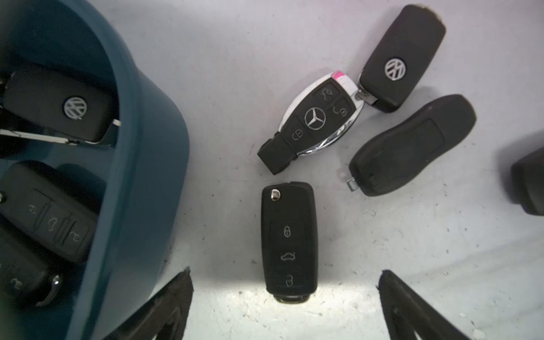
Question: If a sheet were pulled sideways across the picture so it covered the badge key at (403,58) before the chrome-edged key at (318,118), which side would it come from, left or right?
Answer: right

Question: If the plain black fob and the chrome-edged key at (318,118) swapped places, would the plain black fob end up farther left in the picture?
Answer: yes

